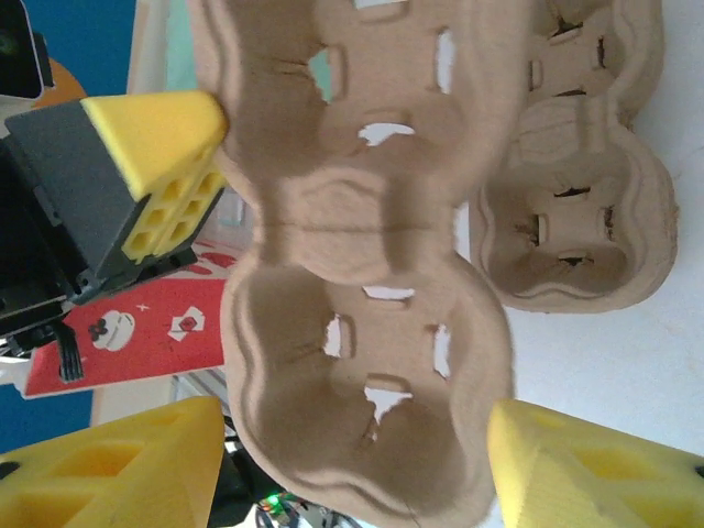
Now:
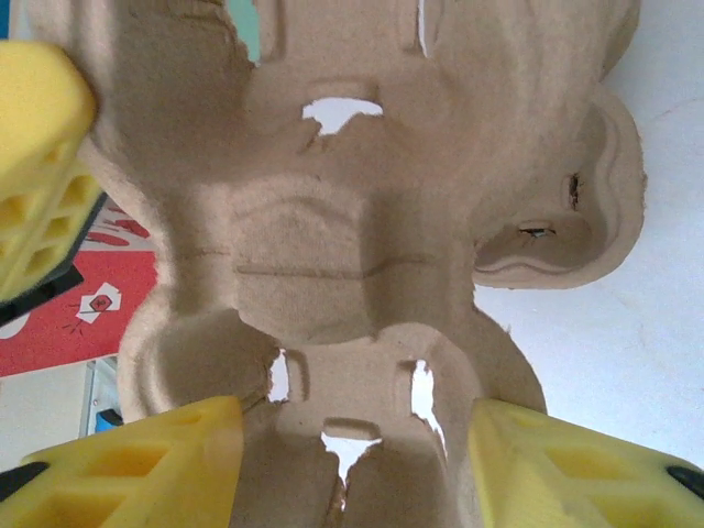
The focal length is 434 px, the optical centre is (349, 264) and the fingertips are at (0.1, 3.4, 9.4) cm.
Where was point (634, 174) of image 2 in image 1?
[657, 206]
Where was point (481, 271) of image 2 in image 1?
[518, 296]
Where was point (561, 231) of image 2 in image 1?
[598, 260]
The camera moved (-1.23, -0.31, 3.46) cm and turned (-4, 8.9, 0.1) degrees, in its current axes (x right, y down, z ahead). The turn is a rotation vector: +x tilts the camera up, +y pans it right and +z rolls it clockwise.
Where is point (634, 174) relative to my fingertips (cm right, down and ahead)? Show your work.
Match in image 1: (657, 206)
Lens distortion: small
Corrected for the turn = (657, 206) rotated by (4, -8.9, -0.1) degrees = (568, 181)
Disparity in x = 568 − 634 = -66 px
Pixels from centre = 568 − 349 = 219 px
Depth = (focal length × move right − pixels from centre × move ahead) ÷ disparity = (434 × (-1.23) − 219 × 3.46) ÷ (-66) = (-533.82 − 757.74) ÷ (-66) = -1291.56 ÷ (-66) = 19.6 cm
Right of the camera = (x − centre x) × depth ÷ focal length = (634 − 349) × 19.6 ÷ 434 = 12.9 cm
Down from the camera = (y − centre y) × depth ÷ focal length = (174 − 264) × 19.6 ÷ 434 = -4.1 cm
Offset = (right, down, depth) − fingertips = (12.9, -4.1, 19.6) − (0.1, 3.4, 9.4) = (12.8, -7.5, 10.2) cm
Between the fingers? no
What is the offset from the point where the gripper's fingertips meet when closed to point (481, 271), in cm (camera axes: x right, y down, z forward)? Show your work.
Match in image 1: (518, 296)
Lens distortion: small
Corrected for the turn = (518, 296) rotated by (4, -8.9, -0.1) degrees = (444, 265)
Disparity in x = 444 − 481 = -37 px
Pixels from centre = 444 − 349 = 95 px
Depth = (focal length × move right − pixels from centre × move ahead) ÷ disparity = (434 × (-1.23) − 95 × 3.46) ÷ (-37) = (-533.82 − 328.7) ÷ (-37) = -862.52 ÷ (-37) = 23.3 cm
Right of the camera = (x − centre x) × depth ÷ focal length = (481 − 349) × 23.3 ÷ 434 = 7.1 cm
Down from the camera = (y − centre y) × depth ÷ focal length = (271 − 264) × 23.3 ÷ 434 = 0.4 cm
Offset = (right, down, depth) − fingertips = (7.1, 0.4, 23.3) − (0.1, 3.4, 9.4) = (7.0, -3.0, 13.9) cm
Between the fingers? no
